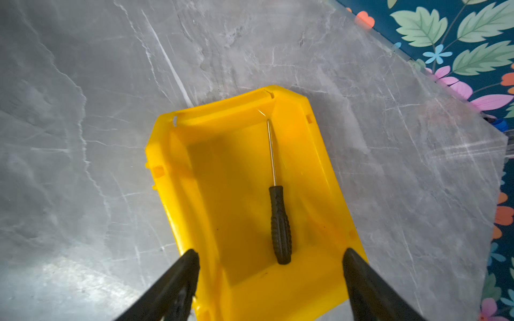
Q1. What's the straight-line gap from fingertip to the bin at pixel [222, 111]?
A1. 120 millimeters

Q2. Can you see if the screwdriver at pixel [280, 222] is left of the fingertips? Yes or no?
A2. no

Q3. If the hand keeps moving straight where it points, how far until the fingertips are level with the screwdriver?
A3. 75 millimeters

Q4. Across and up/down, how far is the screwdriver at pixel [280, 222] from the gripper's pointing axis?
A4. 19 millimeters to the right, 54 millimeters down

